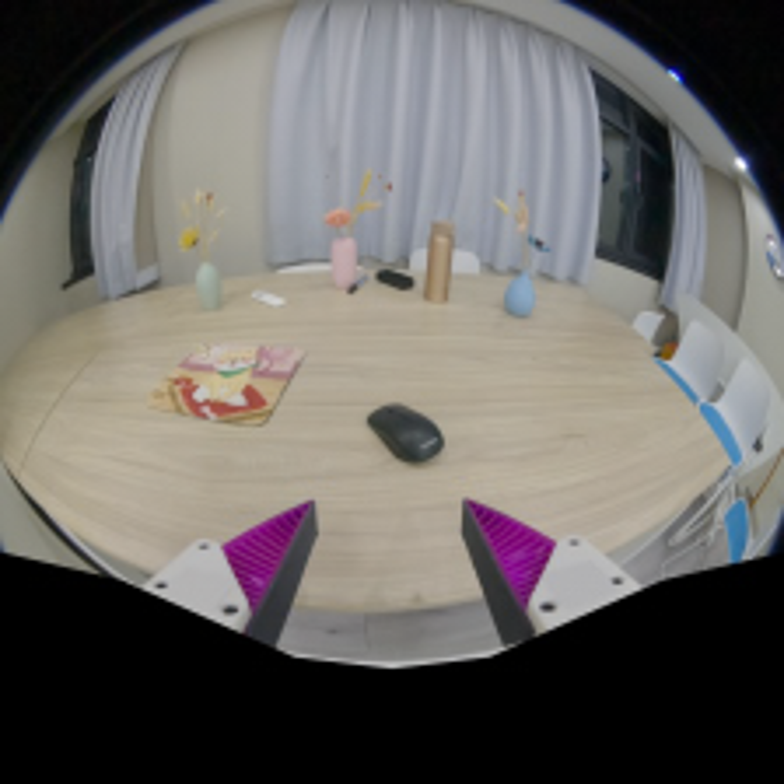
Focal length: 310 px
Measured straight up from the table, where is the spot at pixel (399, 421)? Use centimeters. 3.0
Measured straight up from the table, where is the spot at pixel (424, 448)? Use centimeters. 2.4
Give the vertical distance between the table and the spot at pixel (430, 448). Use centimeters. 2.3
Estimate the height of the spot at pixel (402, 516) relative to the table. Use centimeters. 0.0
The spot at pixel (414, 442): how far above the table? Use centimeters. 2.7
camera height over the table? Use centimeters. 28.8
